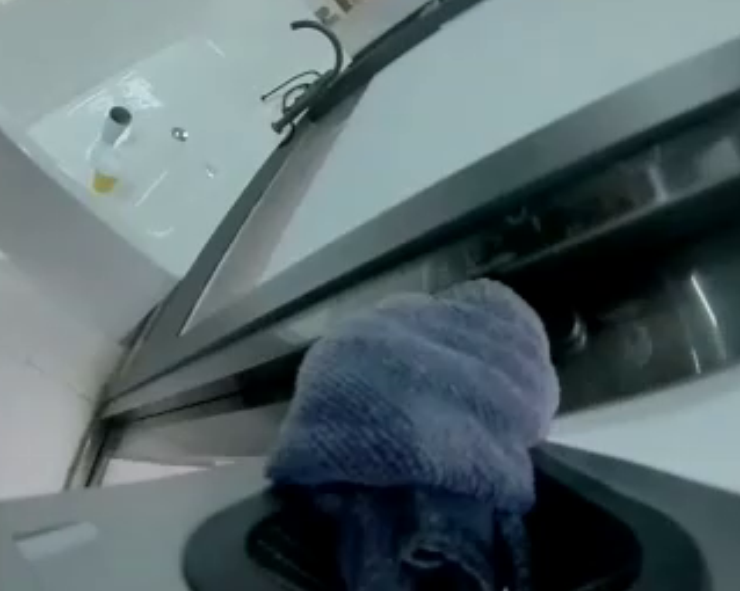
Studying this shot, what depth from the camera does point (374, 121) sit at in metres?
0.927

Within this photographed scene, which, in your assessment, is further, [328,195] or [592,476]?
[328,195]

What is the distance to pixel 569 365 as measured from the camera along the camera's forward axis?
168 mm

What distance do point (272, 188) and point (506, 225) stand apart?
1268 millimetres

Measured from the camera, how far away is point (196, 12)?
1.196 m

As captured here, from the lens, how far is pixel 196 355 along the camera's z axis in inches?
18.38

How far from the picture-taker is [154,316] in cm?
96.0

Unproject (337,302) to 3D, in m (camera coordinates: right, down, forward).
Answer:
(-0.028, 0.006, 0.301)

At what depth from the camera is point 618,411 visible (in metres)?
0.143

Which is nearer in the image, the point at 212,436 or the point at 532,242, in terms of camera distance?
the point at 532,242

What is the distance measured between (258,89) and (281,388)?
1.557m

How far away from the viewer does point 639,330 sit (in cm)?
14.7

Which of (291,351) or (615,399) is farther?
(291,351)

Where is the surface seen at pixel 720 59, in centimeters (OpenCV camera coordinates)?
(22.1, -15.5, 12.3)

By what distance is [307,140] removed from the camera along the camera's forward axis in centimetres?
151.4

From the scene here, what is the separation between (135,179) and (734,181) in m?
1.327

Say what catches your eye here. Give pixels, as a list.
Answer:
- cloth (430, 397)

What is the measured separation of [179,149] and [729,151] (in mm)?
1446
